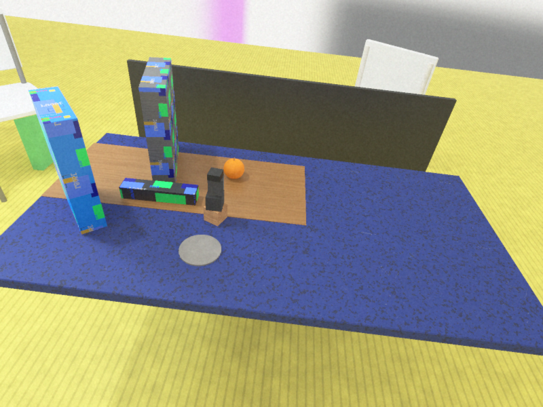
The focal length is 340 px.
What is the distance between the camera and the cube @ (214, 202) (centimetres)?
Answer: about 82 centimetres
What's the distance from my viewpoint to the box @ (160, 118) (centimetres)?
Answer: about 83 centimetres
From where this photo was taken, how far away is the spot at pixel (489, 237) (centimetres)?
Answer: about 92 centimetres
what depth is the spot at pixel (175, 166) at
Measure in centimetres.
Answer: about 99 centimetres
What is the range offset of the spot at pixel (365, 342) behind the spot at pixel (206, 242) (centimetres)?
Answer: about 60 centimetres
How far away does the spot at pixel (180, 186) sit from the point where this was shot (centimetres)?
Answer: about 90 centimetres
